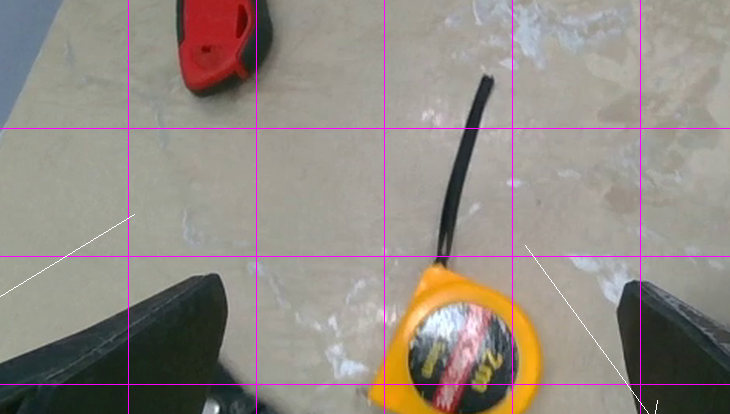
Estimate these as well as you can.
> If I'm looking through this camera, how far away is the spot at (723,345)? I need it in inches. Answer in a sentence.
It's roughly 3.8 inches from the lens.
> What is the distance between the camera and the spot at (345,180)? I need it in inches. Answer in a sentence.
The depth is 11.3 inches.
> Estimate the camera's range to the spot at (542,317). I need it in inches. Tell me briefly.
10.0 inches.
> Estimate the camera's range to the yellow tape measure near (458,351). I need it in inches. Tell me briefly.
9.5 inches.
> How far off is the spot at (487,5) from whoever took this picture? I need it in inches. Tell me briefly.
Around 11.4 inches.
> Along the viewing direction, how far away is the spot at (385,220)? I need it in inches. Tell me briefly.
Depth: 10.9 inches.
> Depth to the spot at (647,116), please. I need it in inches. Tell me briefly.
Estimated at 10.3 inches.
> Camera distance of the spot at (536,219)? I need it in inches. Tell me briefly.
Estimated at 10.4 inches.
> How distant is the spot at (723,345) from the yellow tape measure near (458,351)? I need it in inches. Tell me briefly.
approx 5.8 inches
